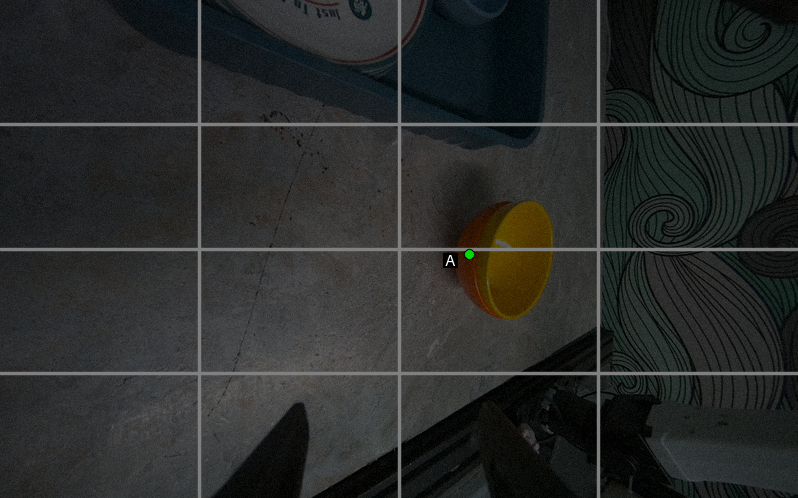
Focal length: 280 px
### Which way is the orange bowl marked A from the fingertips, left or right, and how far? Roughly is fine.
8 centimeters to the right

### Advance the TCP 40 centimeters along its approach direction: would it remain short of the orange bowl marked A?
No

